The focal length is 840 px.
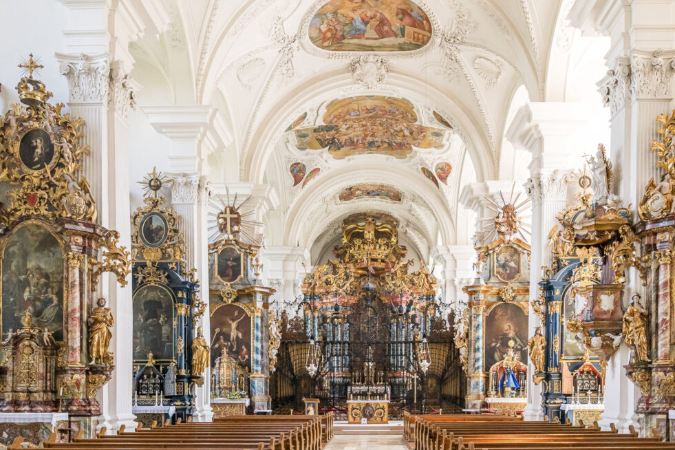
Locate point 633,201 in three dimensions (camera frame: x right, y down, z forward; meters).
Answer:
(3.75, -0.29, 10.69)

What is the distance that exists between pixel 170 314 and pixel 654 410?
30.2ft

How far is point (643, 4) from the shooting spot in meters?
11.0

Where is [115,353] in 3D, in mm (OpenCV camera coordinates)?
(-2952, 1709, 11062)

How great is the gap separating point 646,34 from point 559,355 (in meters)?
7.57

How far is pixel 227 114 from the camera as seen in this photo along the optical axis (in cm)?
2112

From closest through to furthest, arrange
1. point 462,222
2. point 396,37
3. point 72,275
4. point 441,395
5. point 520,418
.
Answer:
point 72,275 → point 520,418 → point 396,37 → point 441,395 → point 462,222

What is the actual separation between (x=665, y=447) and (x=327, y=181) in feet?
78.4

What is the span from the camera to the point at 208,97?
55.7 ft

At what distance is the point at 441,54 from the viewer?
2071 cm

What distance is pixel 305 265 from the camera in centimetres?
3683

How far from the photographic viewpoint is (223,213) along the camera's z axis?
21872 mm

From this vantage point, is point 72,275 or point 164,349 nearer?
point 72,275

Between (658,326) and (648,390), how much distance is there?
2.60 feet

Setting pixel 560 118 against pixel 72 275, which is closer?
pixel 72 275

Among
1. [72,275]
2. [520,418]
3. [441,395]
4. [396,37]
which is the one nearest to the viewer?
[72,275]

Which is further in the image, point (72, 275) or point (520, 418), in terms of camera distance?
point (520, 418)

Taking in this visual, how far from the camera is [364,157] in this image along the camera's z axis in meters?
30.5

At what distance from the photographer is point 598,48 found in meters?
16.4

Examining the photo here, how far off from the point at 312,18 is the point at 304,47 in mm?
1160

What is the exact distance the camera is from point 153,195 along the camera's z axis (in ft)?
58.4

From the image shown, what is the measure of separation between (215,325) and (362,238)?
19.6 meters

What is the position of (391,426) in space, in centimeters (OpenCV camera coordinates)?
(146, 544, 2250)
